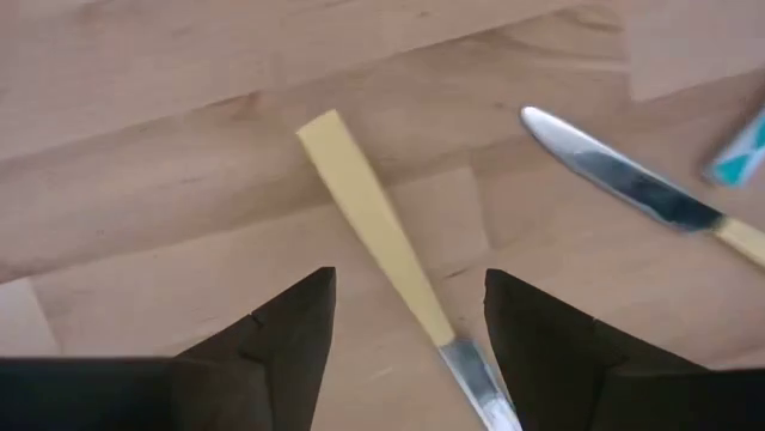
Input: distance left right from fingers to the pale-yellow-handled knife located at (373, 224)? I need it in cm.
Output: left by 1.3 centimeters
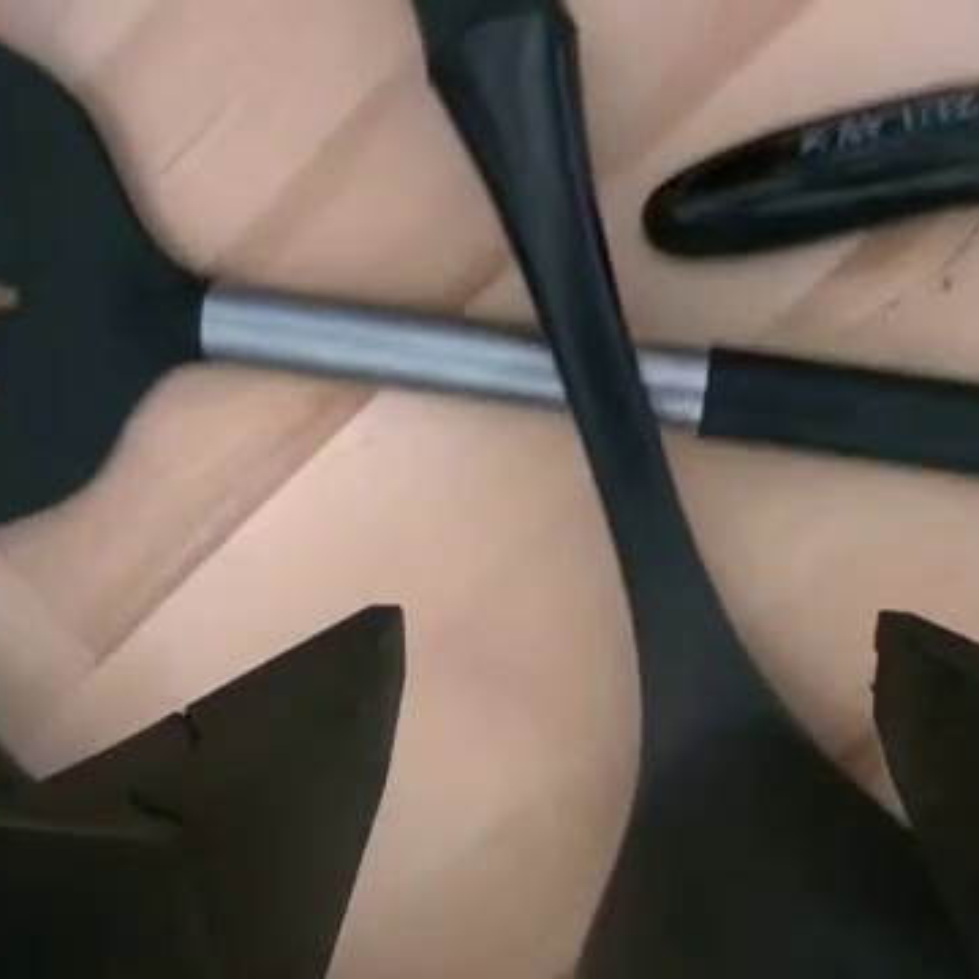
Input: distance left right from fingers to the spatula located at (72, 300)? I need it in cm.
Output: left by 11.6 centimeters
